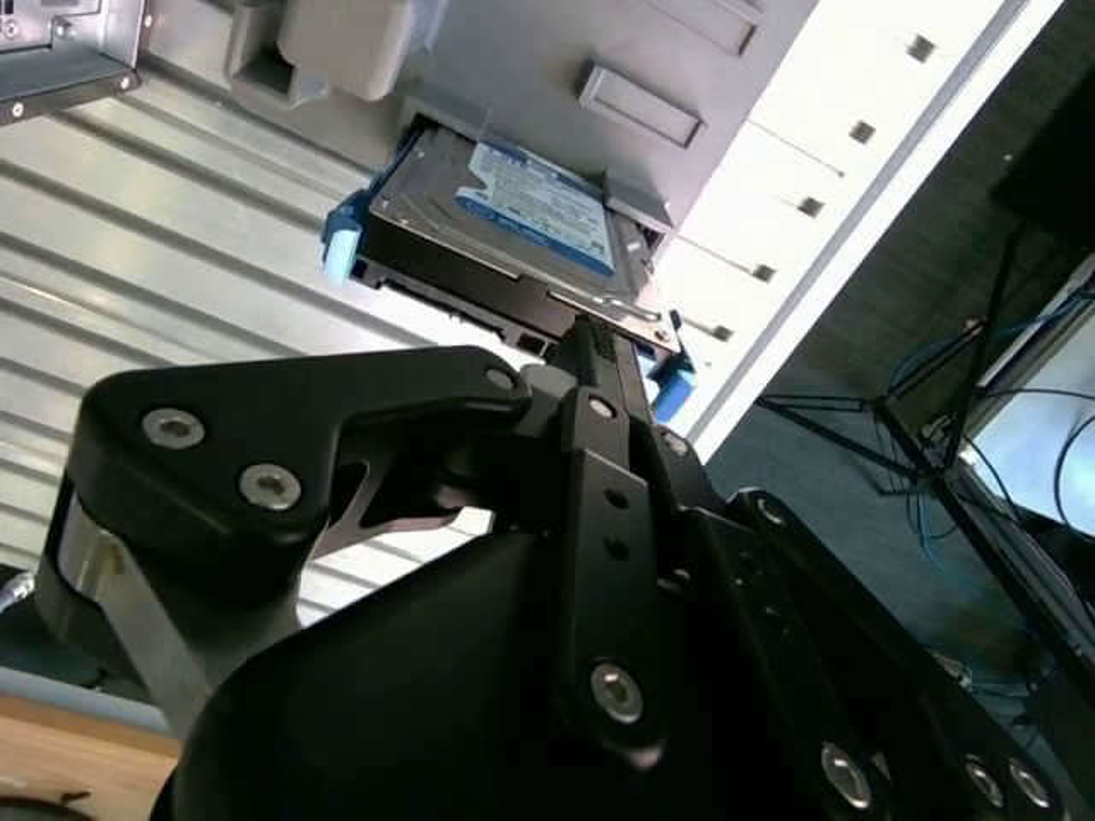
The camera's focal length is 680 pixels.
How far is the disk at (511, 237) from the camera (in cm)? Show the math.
Physical size ≈ 9.8 cm
Endpoints: (380, 190), (657, 290)
Size in pixels = √((657 - 380)² + (290 - 190)²) = 294 px
Distance = focal length · physical size / size in pixels = 680 · 9.8 / 294 = 22.7 cm
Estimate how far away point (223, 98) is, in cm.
31.1
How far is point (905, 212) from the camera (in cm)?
116.2
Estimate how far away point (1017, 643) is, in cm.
175.9
